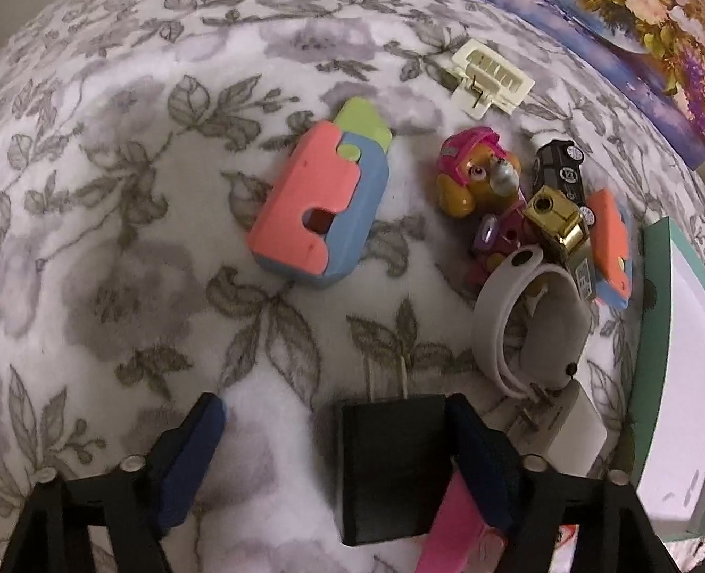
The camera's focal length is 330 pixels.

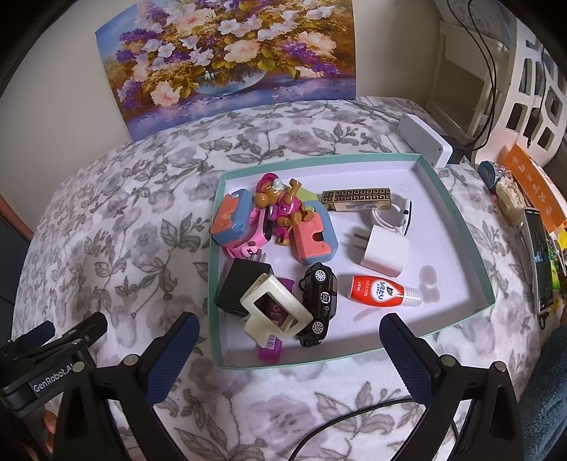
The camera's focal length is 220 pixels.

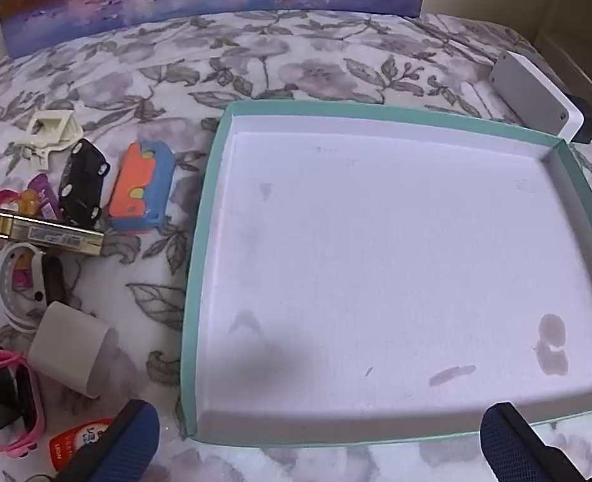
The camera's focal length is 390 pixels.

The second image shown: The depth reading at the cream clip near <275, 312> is 18.7 cm.
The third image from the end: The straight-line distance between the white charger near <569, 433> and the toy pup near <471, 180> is 11.4 cm.
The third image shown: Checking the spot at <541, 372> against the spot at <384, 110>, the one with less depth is the spot at <541, 372>.
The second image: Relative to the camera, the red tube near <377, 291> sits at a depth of 18.3 cm.
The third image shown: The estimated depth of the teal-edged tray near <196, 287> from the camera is 19.7 cm.
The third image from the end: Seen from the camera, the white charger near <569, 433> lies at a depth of 10.3 cm.
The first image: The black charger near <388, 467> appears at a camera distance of 9.2 cm.
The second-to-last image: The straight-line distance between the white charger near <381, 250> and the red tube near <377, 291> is 3.9 cm.
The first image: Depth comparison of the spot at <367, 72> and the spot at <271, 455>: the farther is the spot at <367, 72>.
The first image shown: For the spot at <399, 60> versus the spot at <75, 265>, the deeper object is the spot at <399, 60>.
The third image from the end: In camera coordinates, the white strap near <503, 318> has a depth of 11.0 cm.
